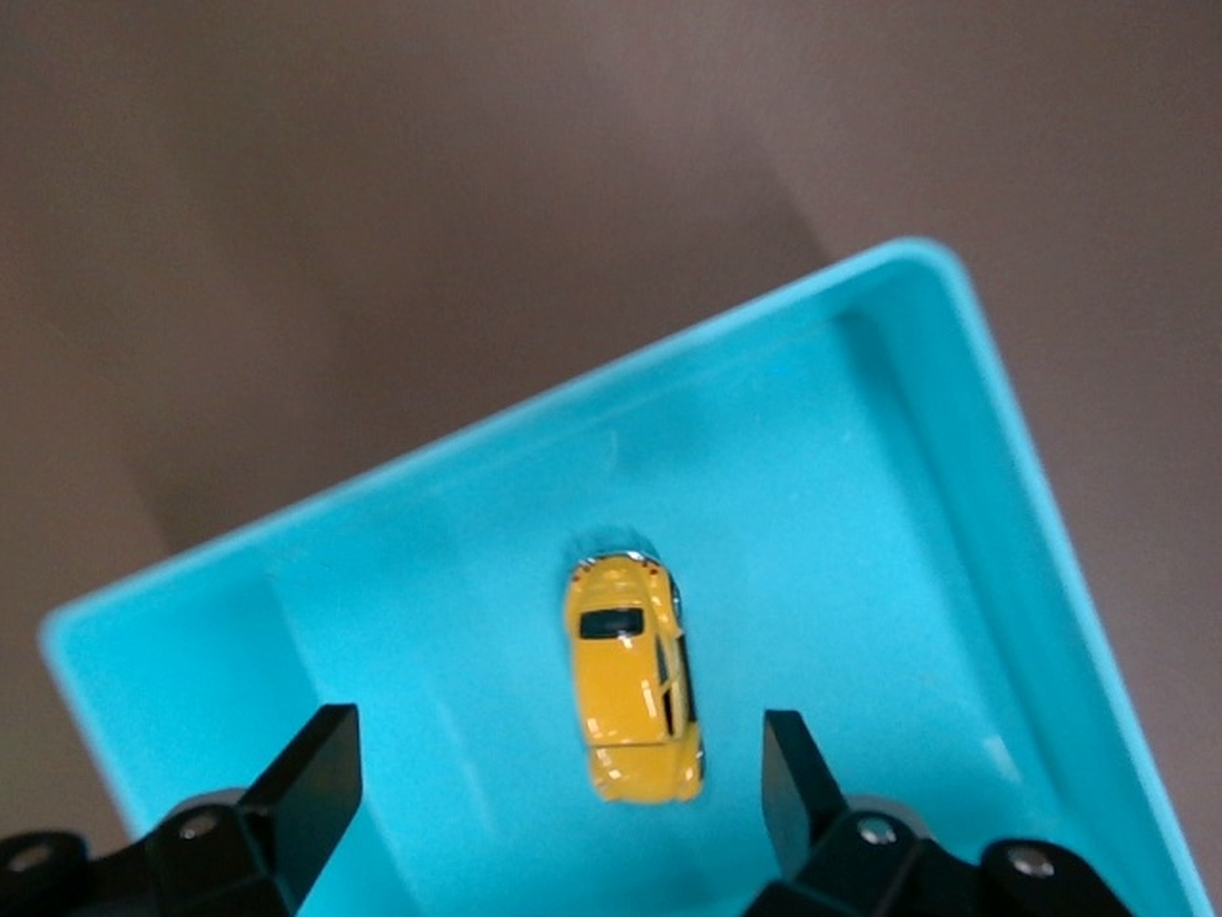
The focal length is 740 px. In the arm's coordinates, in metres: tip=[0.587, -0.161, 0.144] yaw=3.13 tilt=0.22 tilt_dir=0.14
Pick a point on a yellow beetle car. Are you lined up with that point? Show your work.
Yellow beetle car: at (621, 606)
Spot straight below the gripper: (659, 560)
Error right in the image ≈ -0.012 m
Error up in the image ≈ -0.013 m
Image right, in the arm's axes = (cos(yaw), sin(yaw)) = (cos(3.13), sin(3.13)) = (-1.000, 0.012)
Image up, in the arm's axes = (-sin(yaw), cos(yaw)) = (-0.012, -1.000)
Move = error right × image right + error up × image up = -0.012 × (-1.000, 0.012) + (-0.013) × (-0.012, -1.000) = (0.012, 0.013) m
Goal = tip + move = (0.587, -0.161) + (0.012, 0.013) = (0.599, -0.148) m
Distance to move = √(0.012² + 0.013²) = 0.018 m
Lined up (within 0.02 m)? 0.018 < 0.02, so yes
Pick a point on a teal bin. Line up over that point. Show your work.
Teal bin: at (816, 453)
Spot straight below the gripper: (659, 560)
Error right in the image ≈ 0.061 m
Error up in the image ≈ 0.042 m
Image right, in the arm's axes = (cos(yaw), sin(yaw)) = (cos(3.13), sin(3.13)) = (-1.000, 0.012)
Image up, in the arm's axes = (-sin(yaw), cos(yaw)) = (-0.012, -1.000)
Move = error right × image right + error up × image up = 0.061 × (-1.000, 0.012) + 0.042 × (-0.012, -1.000) = (-0.062, -0.041) m
Goal = tip + move = (0.587, -0.161) + (-0.062, -0.041) = (0.525, -0.202) m
Distance to move = √((-0.062)² + (-0.041)²) = 0.074 m
Lined up to begin with (within 0.02 m)? 0.074 ≥ 0.02, so no
